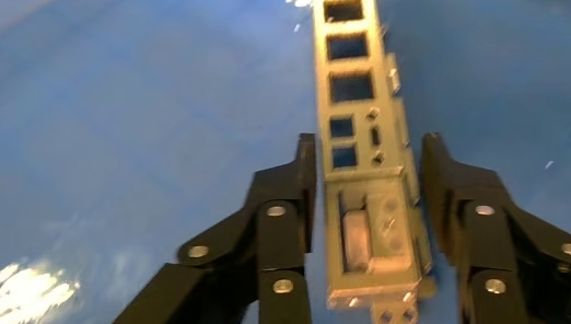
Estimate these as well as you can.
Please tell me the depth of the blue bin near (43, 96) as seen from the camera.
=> Maybe 22.8 centimetres.
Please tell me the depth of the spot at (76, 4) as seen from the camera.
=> Maybe 26.0 centimetres.
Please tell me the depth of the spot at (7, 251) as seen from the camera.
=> Maybe 19.0 centimetres.
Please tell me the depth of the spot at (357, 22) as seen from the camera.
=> Maybe 18.5 centimetres.
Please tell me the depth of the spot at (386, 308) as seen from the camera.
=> Maybe 15.0 centimetres.
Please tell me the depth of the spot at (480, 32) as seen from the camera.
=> Maybe 21.0 centimetres.
